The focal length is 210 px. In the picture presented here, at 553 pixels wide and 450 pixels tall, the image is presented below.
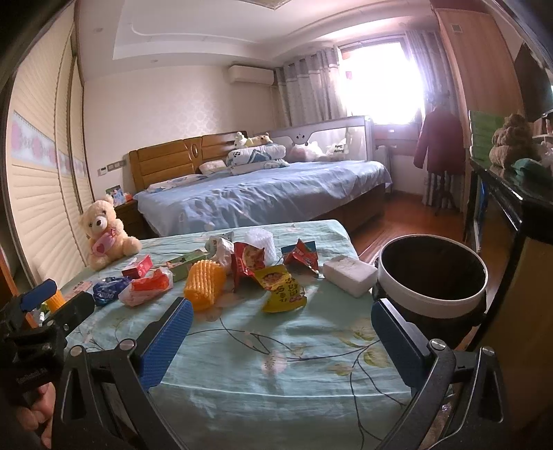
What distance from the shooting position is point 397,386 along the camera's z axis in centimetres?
14.7

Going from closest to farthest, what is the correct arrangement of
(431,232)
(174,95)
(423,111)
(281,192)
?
(281,192), (431,232), (423,111), (174,95)

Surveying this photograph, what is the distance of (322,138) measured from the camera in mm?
2173

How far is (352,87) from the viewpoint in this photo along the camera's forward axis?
229.6 cm

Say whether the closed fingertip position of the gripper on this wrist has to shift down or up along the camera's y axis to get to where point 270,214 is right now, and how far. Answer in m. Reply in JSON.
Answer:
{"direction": "up", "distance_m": 0.133}

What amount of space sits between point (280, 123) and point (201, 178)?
6.236 feet

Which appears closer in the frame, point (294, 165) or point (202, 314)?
point (202, 314)

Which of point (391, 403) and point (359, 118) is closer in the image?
point (391, 403)

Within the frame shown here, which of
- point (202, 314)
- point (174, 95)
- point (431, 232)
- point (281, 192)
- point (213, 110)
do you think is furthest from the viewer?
point (213, 110)

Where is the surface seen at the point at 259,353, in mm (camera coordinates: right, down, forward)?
(-25, 132, 217)

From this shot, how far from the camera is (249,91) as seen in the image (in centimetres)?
286.0

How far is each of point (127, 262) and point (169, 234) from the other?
0.27 meters

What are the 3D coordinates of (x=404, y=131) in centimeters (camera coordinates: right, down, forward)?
(149.7, -127.9, 202.9)

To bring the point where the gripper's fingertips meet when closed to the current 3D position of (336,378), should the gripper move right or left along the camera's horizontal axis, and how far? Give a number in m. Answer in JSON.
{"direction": "right", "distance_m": 0.055}

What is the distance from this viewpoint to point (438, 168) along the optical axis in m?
1.60

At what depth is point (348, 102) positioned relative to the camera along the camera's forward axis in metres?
2.38

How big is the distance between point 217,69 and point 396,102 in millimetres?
2584

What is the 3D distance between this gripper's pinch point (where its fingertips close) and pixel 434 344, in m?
0.09

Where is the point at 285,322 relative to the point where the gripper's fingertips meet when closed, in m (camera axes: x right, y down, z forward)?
(0.005, 0.073, 0.130)

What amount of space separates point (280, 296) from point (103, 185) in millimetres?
2667

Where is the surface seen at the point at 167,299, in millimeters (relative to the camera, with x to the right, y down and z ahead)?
(-202, 111, 329)

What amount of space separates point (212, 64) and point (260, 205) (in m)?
2.98

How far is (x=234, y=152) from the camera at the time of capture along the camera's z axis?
1.89m

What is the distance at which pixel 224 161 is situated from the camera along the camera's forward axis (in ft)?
9.13

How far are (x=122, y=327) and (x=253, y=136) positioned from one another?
319.6cm

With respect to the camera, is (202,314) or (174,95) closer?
(202,314)

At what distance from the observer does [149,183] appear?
84.20 inches
